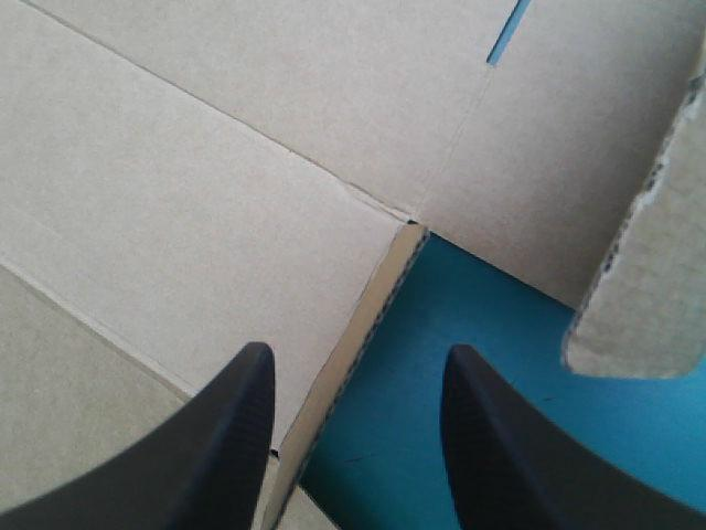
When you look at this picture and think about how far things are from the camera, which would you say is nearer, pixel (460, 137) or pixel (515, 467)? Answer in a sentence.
Looking at pixel (460, 137) and pixel (515, 467), the camera sits closer to pixel (515, 467).
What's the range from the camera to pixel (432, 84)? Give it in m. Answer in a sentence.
Seen from the camera, pixel (432, 84) lies at a depth of 0.194 m.
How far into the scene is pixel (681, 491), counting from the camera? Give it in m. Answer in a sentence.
From where the picture was taken, pixel (681, 491) is about 0.181 m away.
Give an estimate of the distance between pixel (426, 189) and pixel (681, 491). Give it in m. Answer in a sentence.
The distance separating pixel (426, 189) and pixel (681, 491) is roughly 0.131 m.
